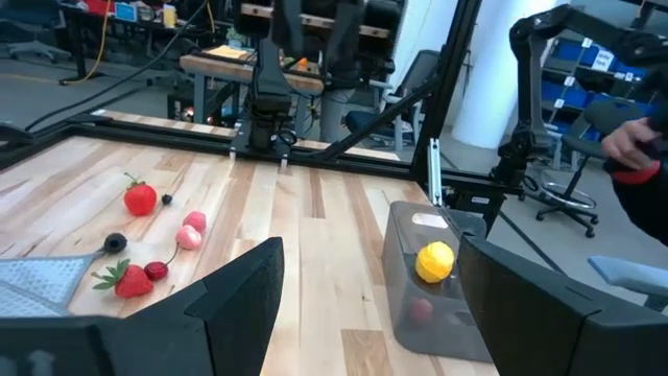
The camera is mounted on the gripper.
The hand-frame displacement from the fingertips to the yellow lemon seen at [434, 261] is 11.4 cm right, 17.9 cm down and 28.3 cm forward.
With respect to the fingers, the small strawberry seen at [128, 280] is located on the left.
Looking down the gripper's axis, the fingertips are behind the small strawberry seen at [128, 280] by 18.5 cm.
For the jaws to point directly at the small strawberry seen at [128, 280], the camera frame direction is down.
